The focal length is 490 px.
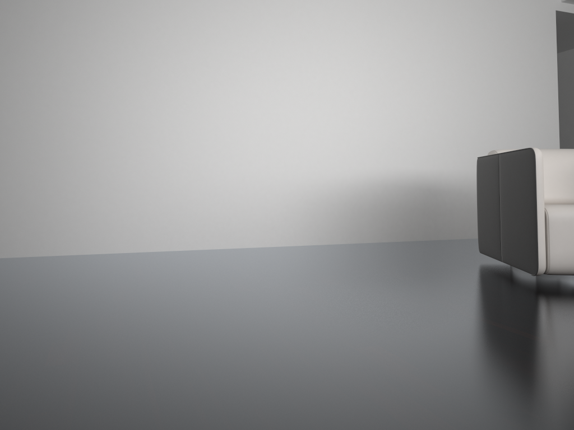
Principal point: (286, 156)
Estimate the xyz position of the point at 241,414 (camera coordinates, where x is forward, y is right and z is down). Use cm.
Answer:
(101, -9, 53)

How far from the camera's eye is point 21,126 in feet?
10.6

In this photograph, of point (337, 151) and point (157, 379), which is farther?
point (337, 151)

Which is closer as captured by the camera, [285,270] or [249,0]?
[285,270]

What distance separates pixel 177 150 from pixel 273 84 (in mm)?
913

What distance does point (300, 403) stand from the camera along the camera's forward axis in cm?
106

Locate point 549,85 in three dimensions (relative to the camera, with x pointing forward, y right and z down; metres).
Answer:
(4.91, 2.61, -0.70)

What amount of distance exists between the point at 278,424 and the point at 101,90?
2939 millimetres

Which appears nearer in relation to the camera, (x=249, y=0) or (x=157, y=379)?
(x=157, y=379)

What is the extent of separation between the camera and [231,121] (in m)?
3.74

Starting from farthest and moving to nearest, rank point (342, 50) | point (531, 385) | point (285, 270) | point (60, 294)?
point (342, 50) > point (285, 270) > point (60, 294) > point (531, 385)

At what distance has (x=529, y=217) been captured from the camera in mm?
2372

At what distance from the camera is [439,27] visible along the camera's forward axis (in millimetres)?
4483

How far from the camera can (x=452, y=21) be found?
4535 millimetres

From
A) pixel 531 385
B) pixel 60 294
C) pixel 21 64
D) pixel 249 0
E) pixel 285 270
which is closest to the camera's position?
pixel 531 385

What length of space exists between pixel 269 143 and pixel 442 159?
163 cm

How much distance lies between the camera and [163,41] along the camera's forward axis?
360 cm

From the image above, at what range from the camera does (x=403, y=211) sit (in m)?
4.24

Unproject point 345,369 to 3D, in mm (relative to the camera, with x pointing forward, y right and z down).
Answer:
(1259, 148, 546)

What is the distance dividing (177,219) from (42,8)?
1.71m

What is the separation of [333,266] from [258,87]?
5.24 feet

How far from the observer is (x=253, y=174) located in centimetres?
378

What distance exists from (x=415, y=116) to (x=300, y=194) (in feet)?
4.20
